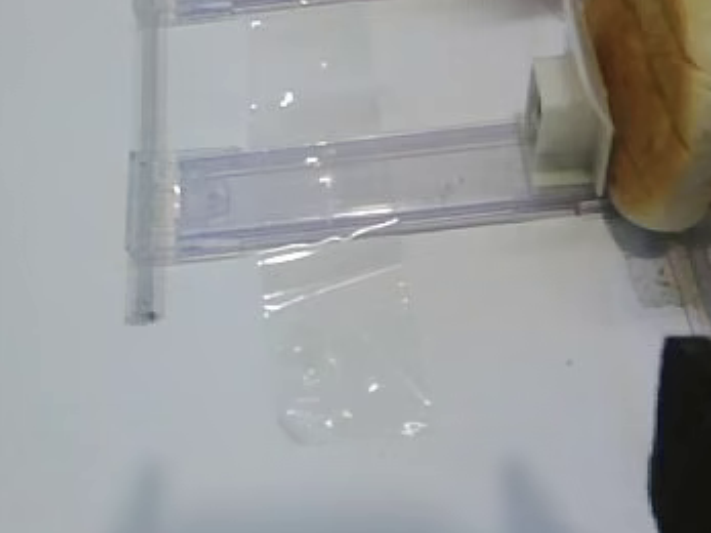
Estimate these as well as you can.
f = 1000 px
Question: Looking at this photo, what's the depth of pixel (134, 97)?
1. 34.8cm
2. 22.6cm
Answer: 1

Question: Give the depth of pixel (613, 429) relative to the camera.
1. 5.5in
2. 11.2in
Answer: 2

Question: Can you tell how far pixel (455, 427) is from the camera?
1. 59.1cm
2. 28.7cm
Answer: 2

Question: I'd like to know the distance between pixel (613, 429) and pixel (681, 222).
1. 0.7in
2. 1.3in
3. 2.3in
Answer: 3

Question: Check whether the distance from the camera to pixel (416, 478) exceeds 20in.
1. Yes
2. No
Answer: 2

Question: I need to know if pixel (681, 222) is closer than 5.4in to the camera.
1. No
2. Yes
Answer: 1

